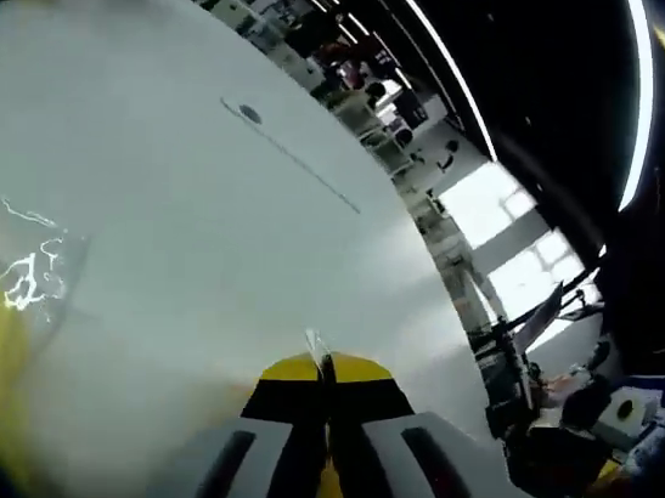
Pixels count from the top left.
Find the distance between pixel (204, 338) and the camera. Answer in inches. 4.7 in
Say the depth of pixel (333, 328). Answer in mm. 212 mm
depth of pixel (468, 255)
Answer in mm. 4336 mm
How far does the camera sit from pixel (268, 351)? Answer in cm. 14.8 cm
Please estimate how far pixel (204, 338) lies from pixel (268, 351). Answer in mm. 43 mm
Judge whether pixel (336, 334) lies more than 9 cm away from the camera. yes
